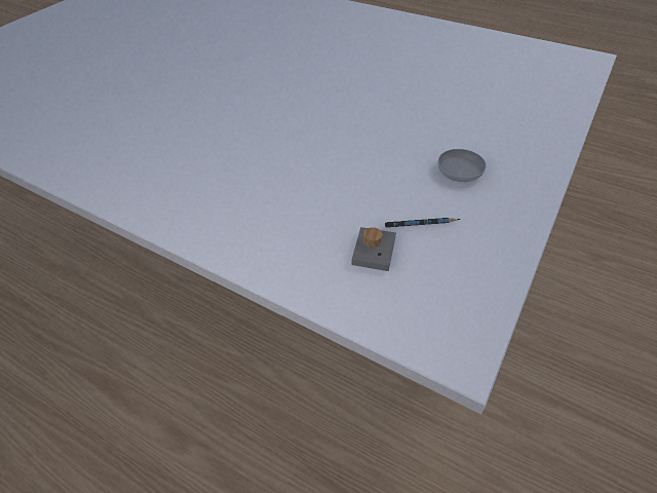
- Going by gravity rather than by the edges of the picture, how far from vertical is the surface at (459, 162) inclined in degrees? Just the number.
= 89
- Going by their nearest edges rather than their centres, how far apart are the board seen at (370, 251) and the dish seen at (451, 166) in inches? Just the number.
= 7.5
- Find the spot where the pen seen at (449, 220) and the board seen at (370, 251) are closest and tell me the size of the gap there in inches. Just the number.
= 0.8
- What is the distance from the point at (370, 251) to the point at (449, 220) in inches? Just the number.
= 6.5
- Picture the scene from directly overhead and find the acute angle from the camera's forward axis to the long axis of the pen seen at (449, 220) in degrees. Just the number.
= 86
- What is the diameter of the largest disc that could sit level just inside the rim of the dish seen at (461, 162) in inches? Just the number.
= 3.6
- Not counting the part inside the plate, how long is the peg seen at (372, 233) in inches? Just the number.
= 0.6
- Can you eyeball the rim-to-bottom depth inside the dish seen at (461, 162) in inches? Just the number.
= 0.6
